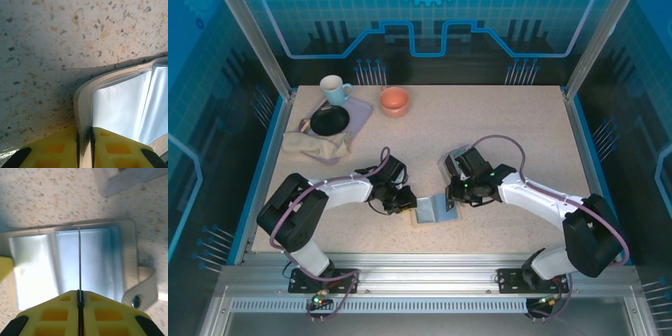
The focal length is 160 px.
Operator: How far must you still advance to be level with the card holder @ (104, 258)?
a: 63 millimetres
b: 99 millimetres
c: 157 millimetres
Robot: a
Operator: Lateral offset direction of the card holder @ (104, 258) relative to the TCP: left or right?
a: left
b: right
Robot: b
